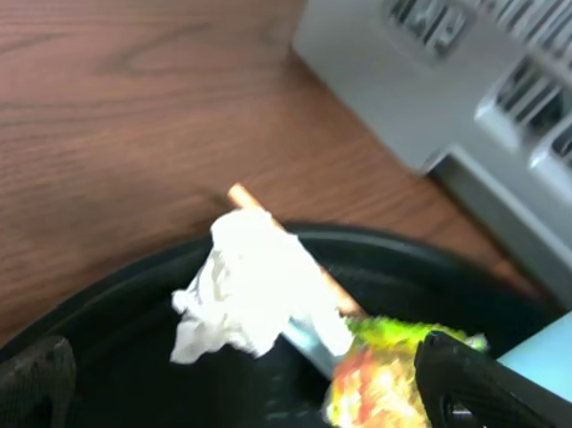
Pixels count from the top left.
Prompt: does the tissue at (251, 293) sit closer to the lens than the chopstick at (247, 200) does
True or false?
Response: true

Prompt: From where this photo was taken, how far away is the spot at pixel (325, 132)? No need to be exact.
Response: 29 centimeters

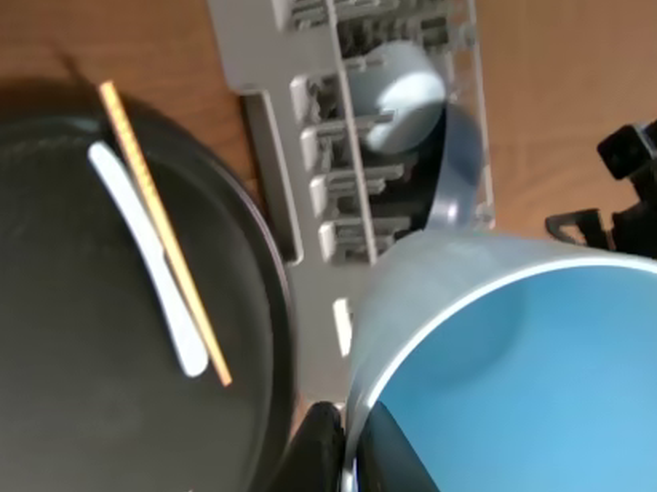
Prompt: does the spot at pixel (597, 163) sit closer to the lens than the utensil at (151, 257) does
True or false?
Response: false

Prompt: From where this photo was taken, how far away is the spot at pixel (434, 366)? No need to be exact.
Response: 16 centimeters

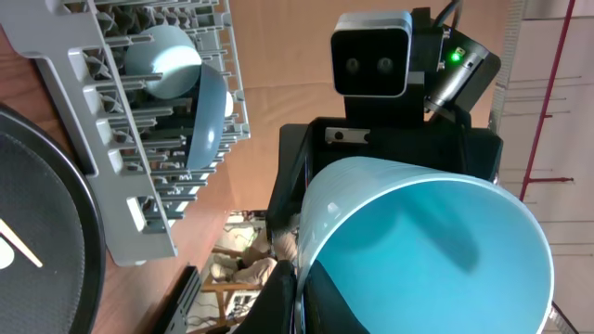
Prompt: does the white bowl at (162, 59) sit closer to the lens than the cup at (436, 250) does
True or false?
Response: false

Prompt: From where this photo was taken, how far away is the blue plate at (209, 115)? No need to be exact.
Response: 48 centimeters

